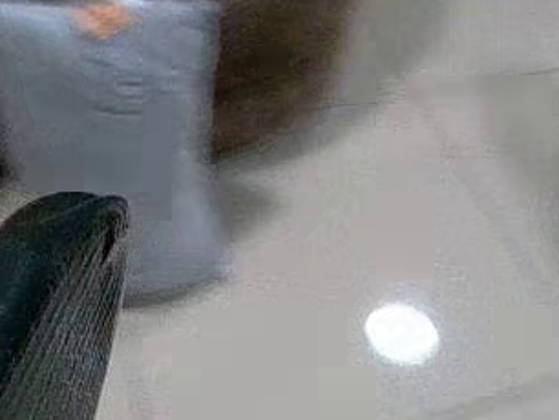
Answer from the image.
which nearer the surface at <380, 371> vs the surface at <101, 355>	The surface at <101, 355>.
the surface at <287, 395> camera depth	35.8 inches.
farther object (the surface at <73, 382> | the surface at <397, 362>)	The surface at <397, 362>.
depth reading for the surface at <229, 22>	34.4 inches.
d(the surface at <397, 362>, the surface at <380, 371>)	1.0 inches.
